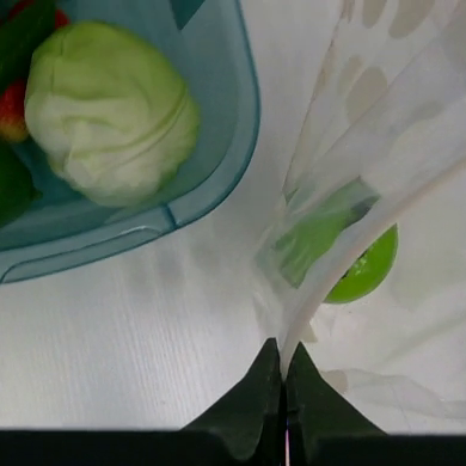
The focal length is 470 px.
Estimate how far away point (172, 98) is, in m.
0.261
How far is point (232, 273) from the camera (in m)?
0.368
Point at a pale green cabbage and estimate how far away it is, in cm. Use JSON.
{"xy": [112, 114], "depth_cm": 23.6}
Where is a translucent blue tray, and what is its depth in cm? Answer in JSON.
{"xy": [173, 24], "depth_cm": 30.9}
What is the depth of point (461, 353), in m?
0.486
